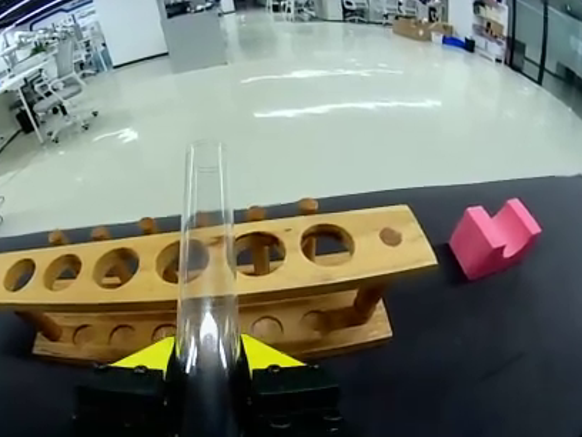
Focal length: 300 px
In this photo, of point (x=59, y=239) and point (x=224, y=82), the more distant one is point (x=224, y=82).
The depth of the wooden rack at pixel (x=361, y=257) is 0.12 metres.
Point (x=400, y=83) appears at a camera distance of 2.80 metres.
